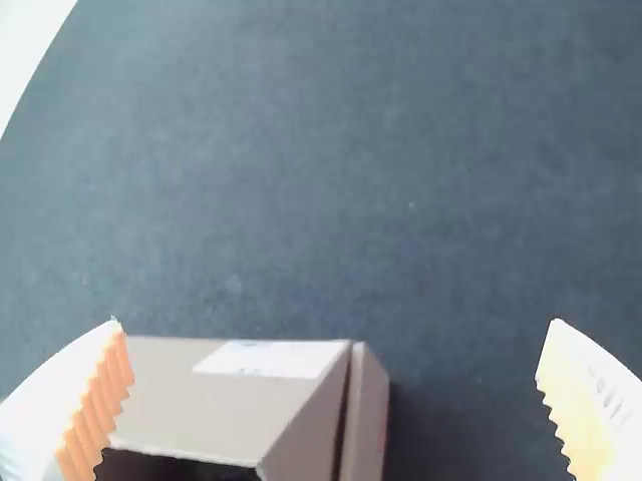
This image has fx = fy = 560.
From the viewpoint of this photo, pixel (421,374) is 36cm away.
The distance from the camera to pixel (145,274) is 47cm.
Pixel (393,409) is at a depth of 36cm.
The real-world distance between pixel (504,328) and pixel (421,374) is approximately 7cm.
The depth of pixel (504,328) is 36cm.
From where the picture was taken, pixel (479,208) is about 40cm away.
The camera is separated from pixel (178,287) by 45cm.
